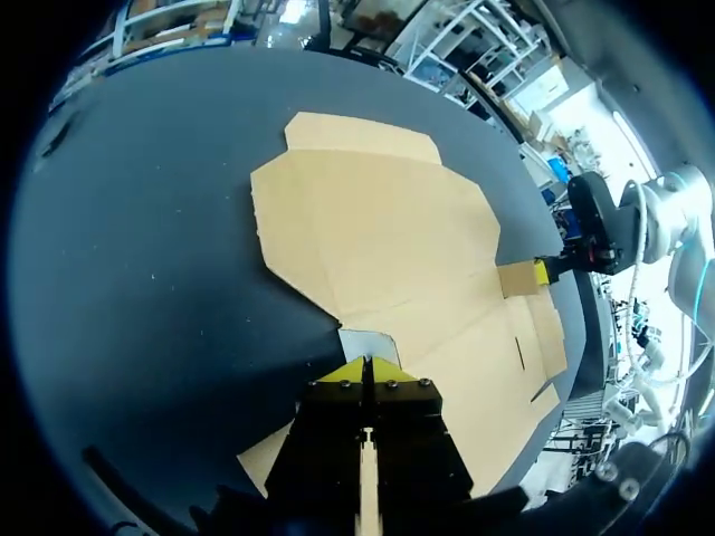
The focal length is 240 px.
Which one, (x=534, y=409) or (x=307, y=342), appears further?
(x=534, y=409)

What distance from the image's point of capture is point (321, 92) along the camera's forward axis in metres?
0.209

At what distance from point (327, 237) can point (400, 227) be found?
6.5 cm

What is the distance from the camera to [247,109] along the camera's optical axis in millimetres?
155

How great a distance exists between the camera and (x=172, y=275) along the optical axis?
9.8 cm

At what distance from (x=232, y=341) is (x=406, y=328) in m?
0.110

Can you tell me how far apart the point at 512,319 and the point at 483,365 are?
0.273 feet

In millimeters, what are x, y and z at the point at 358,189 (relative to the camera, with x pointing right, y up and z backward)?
(-8, 70, -180)

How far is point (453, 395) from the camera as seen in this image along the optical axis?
0.513 feet

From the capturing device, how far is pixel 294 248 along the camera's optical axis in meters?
0.136

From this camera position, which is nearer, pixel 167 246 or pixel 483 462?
pixel 167 246

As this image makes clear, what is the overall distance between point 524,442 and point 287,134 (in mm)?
412

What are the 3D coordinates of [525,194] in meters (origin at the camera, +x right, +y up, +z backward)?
(0.358, 0.185, -0.423)

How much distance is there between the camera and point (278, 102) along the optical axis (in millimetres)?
174

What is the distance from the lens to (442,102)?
384 millimetres

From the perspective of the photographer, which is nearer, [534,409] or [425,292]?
[425,292]

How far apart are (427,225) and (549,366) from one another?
26.4 cm

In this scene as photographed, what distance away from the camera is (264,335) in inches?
4.55

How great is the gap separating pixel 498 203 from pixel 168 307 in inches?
15.83

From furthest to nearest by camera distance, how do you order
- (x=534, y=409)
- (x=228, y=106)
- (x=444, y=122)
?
(x=444, y=122)
(x=534, y=409)
(x=228, y=106)

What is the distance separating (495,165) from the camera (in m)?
0.377

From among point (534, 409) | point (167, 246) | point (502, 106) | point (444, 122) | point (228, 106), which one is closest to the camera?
point (167, 246)

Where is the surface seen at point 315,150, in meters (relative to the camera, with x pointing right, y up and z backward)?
(-0.043, 0.105, -0.173)
